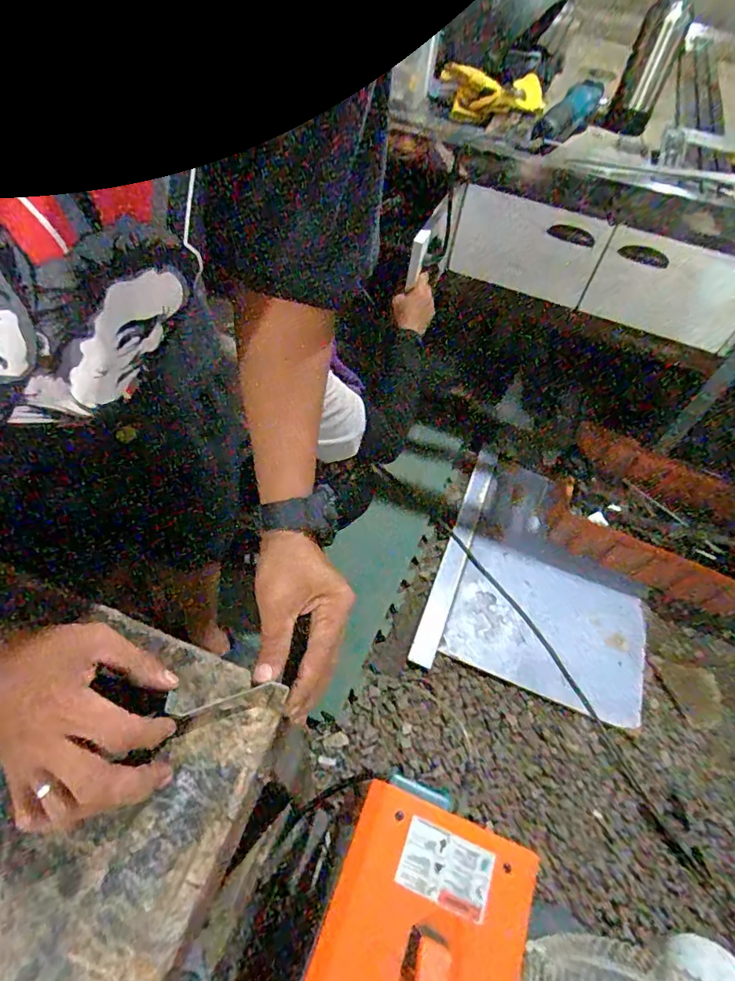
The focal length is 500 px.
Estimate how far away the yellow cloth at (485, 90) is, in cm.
107.3
